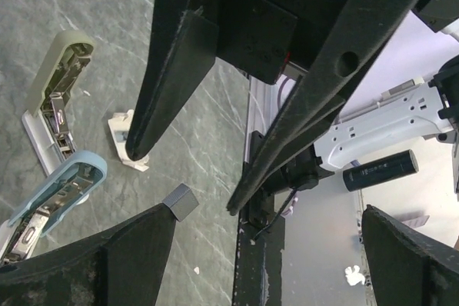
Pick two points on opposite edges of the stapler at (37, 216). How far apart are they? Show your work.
True size ≈ 3.4 cm
Edges: (23, 202), (51, 229)
Apparent size = √((51 − 23)² + (229 − 202)²) = 39 px
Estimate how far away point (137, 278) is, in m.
0.11
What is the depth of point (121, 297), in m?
0.10
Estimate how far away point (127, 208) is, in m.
0.40
